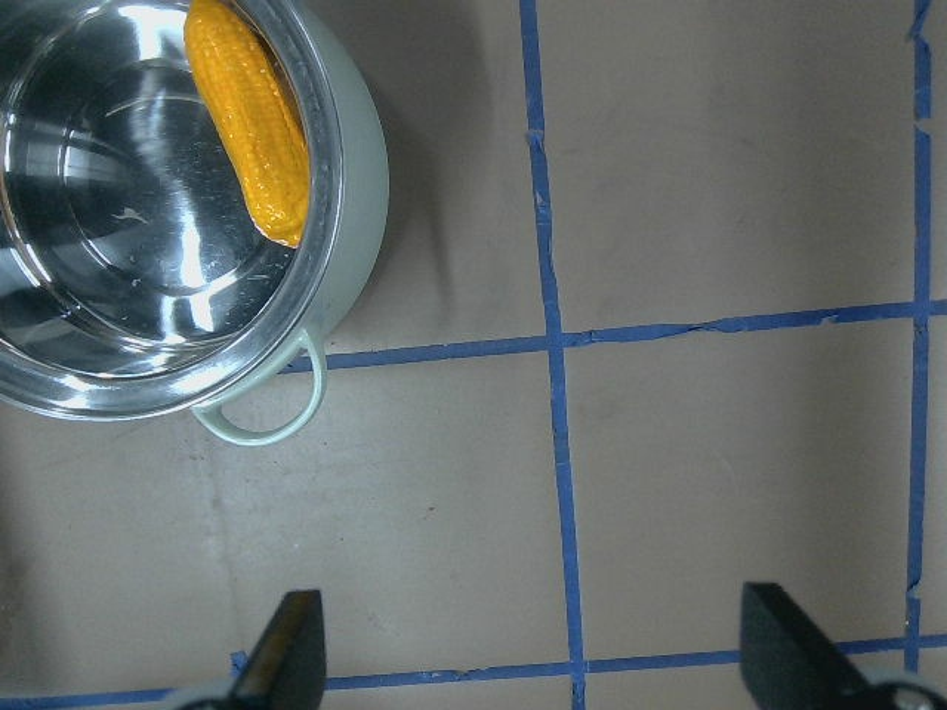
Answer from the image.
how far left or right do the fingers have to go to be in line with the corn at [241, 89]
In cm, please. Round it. Left 13 cm
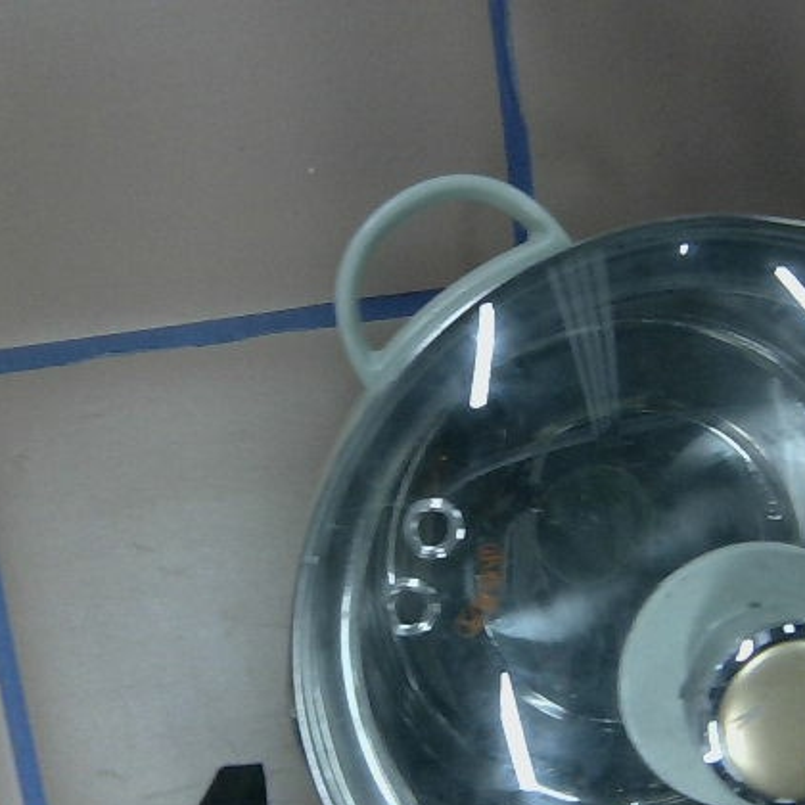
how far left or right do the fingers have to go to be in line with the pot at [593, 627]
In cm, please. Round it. Right 4 cm
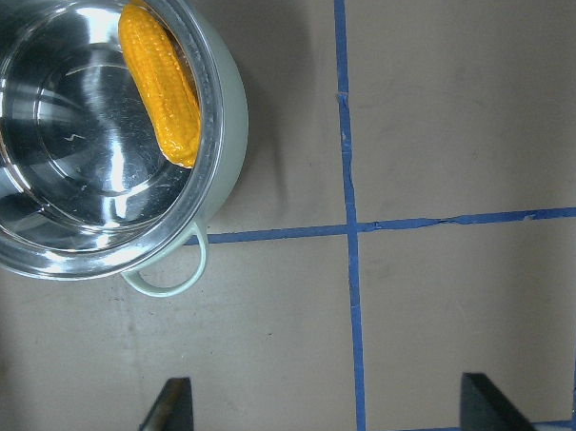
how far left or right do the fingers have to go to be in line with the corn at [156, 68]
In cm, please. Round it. Left 12 cm
